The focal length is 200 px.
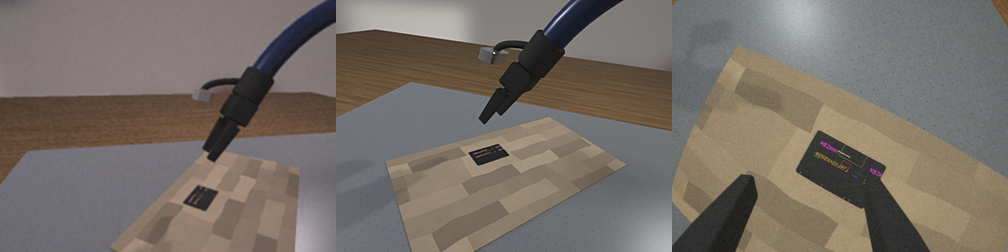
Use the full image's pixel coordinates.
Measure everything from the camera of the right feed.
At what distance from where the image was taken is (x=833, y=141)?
0.214 m

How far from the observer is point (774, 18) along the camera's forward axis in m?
0.251

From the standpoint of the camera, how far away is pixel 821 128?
218 millimetres

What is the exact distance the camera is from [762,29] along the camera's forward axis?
0.249m

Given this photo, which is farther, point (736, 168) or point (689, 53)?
point (689, 53)

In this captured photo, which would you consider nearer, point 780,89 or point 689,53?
point 780,89

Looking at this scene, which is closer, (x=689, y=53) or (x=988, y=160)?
(x=988, y=160)

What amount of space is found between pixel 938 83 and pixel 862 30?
117 millimetres

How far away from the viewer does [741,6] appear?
10.34 inches

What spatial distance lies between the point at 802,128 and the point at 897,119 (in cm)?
10.8

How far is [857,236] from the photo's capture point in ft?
0.644

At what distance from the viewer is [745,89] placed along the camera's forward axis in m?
0.233

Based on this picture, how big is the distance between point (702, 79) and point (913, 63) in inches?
12.01

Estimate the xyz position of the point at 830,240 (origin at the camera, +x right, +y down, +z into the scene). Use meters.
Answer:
(-0.008, 0.130, 0.197)

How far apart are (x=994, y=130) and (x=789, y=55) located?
0.944ft

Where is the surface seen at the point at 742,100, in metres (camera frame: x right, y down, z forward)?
(-0.126, -0.034, 0.231)

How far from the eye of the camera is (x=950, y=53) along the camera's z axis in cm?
22.3

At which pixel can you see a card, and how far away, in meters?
[838, 168], 0.209 meters
